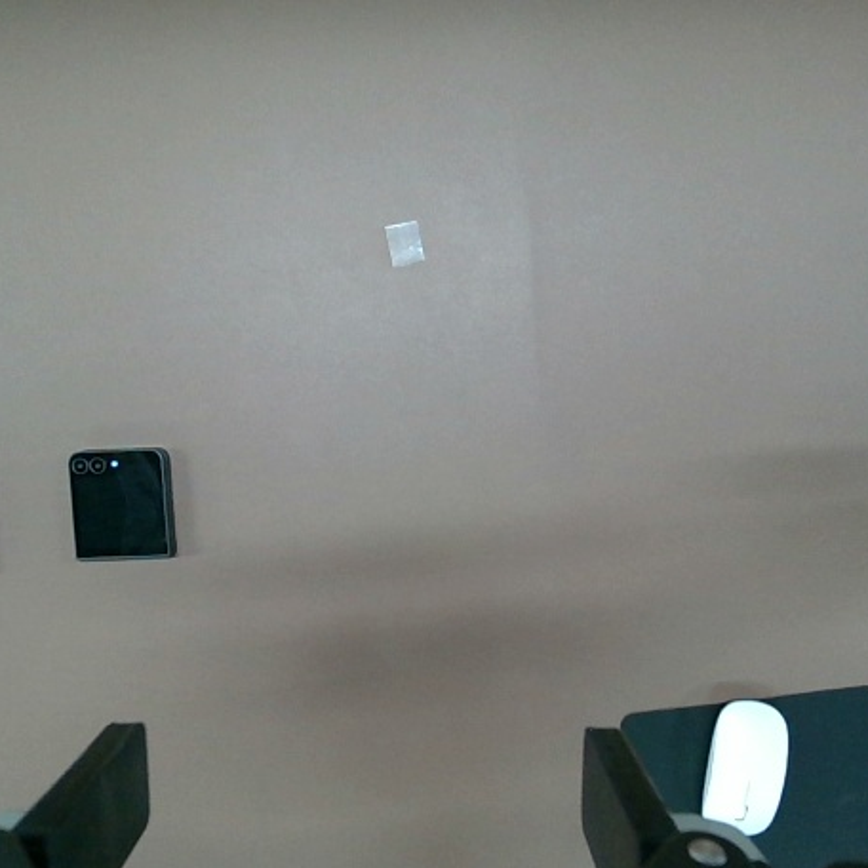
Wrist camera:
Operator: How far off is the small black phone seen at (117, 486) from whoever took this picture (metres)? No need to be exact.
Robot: 0.56 metres
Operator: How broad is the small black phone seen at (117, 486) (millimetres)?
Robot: 76 millimetres
